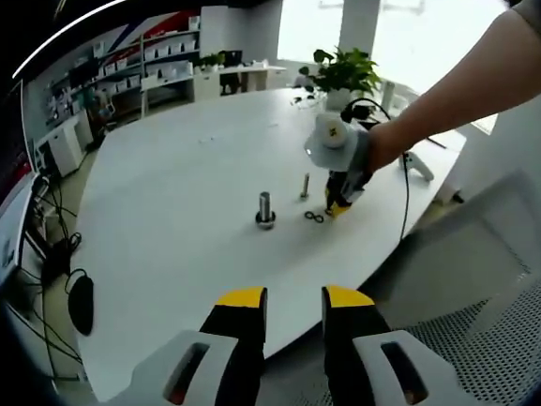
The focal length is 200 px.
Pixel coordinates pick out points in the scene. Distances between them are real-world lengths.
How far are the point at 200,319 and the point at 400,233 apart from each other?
390 millimetres

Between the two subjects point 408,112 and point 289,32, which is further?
point 289,32

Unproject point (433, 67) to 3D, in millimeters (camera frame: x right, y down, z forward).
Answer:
(2169, -1871, 1535)

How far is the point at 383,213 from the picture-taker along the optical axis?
38.1cm

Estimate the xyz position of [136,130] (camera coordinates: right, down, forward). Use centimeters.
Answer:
(-65.5, -33.6, 75.3)

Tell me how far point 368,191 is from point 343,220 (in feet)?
0.422

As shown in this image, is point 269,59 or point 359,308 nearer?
point 359,308

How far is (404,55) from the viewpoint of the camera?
1743mm

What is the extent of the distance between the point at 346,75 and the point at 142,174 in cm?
96.1

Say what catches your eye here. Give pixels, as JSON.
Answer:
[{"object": "bare forearm", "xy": [466, 83]}]

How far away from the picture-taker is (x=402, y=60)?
1.805 m

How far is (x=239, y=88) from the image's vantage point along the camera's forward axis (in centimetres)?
365.7

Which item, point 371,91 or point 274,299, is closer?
point 274,299

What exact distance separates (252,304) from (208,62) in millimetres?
3745

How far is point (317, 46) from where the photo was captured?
2913 millimetres

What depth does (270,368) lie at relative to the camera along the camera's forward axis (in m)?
0.191

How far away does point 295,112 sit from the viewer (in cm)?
83.7

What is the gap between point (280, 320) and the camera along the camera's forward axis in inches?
9.32
